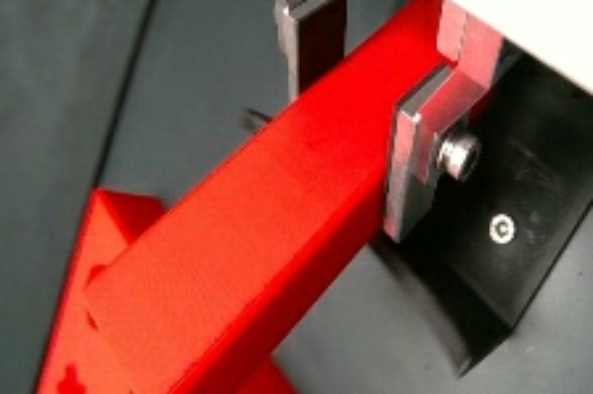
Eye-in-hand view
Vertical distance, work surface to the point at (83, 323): 5.0 centimetres
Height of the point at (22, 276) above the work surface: 3.1 centimetres
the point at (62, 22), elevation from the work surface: 4.8 centimetres
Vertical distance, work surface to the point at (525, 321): 0.0 centimetres
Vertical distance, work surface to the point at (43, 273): 1.9 centimetres
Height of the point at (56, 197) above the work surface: 2.5 centimetres
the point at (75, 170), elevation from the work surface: 1.9 centimetres
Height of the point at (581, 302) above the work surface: 0.0 centimetres
